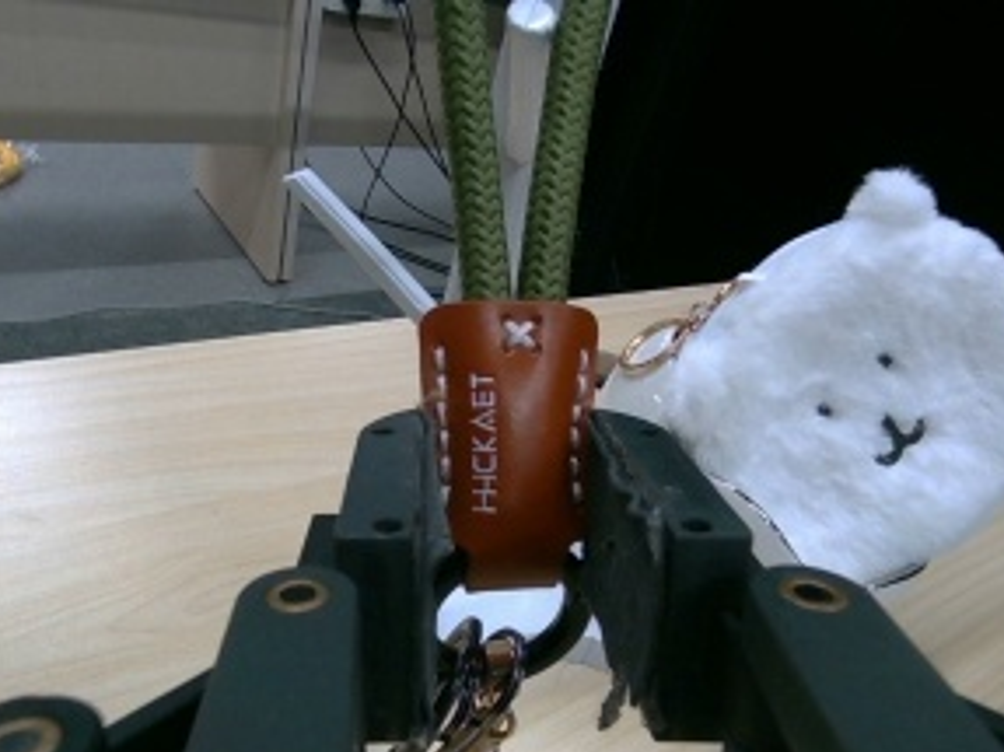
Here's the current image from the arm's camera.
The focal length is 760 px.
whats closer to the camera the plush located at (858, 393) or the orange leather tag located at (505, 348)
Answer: The orange leather tag.
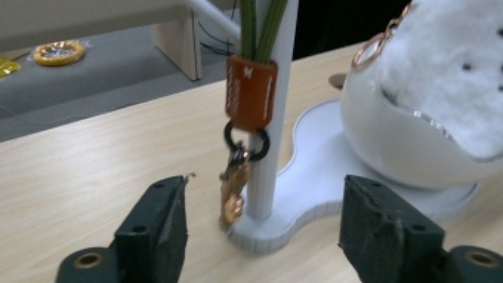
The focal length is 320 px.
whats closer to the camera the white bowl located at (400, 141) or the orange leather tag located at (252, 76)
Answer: The orange leather tag.
